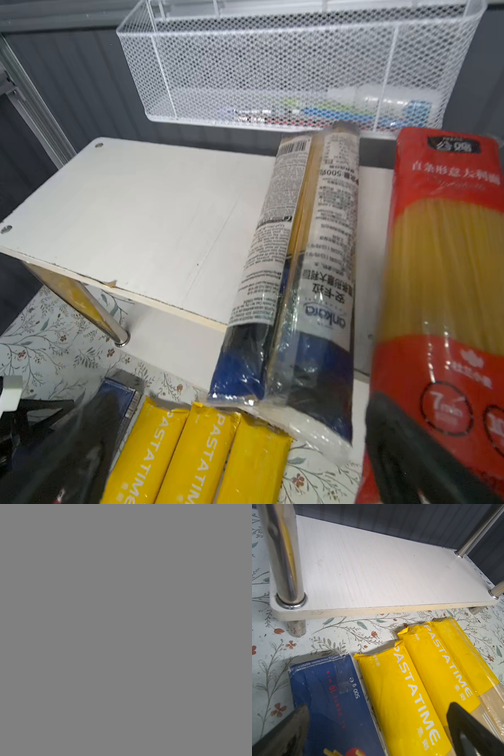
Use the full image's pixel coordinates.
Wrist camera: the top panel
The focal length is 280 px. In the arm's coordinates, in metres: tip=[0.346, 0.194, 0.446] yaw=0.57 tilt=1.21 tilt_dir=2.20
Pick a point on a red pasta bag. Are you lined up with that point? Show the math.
Red pasta bag: at (455, 261)
Where the gripper would land, going straight down: (257, 442)
Error right in the picture: about 0.129 m
Error up in the picture: about 0.085 m
Picture right, in the arm's axes = (cos(yaw), sin(yaw)) = (cos(0.57), sin(0.57)) = (0.842, 0.540)
Picture up, in the arm's axes = (-sin(yaw), cos(yaw)) = (-0.540, 0.842)
Move = error right * picture right + error up * picture up = 0.129 * (0.842, 0.540) + 0.085 * (-0.540, 0.842) = (0.063, 0.141) m
New position = tip + move = (0.346, 0.194) + (0.063, 0.141) = (0.409, 0.335) m
Distance to move = sqrt(0.063^2 + 0.141^2) = 0.154 m
Lined up (within 0.02 m)? 0.154 >= 0.02, so no
